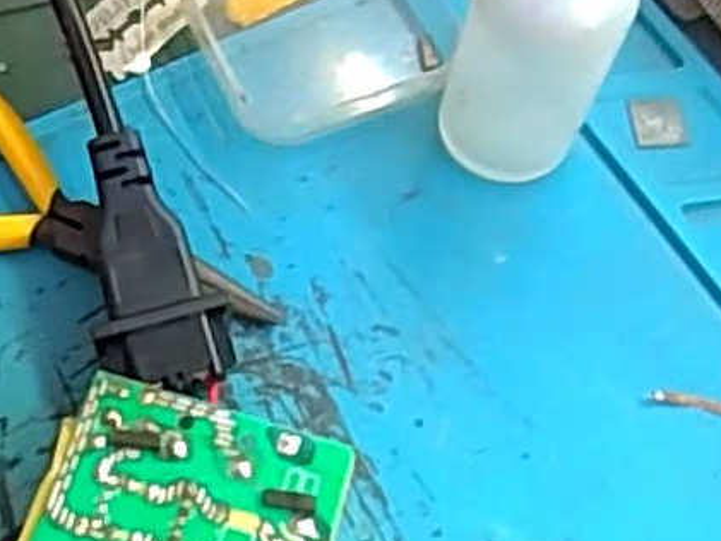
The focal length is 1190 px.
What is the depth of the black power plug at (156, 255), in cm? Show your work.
Edge pixels: (127, 128), (171, 390)
Real size ≈ 6.0 cm
Apparent size = √((171 − 127)² + (390 − 128)²) = 266 px
Depth = focal length × real size / apparent size = 1190 × 6.0 / 266 = 26.8 cm
